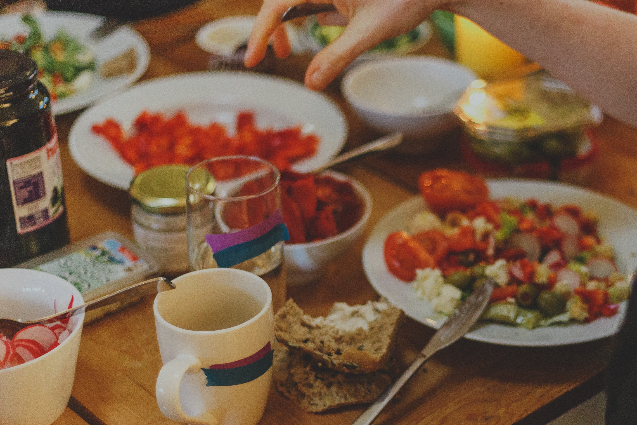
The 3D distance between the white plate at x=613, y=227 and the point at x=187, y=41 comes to 62.5cm.
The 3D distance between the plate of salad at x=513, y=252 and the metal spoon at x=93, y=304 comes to 33.9cm.
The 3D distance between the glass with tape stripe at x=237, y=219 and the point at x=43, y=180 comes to 14.9cm.
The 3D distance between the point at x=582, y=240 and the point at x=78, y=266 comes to 41.5cm.
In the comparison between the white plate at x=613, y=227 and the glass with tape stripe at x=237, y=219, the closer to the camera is the glass with tape stripe.
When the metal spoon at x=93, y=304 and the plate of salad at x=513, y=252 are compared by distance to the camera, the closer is the metal spoon.
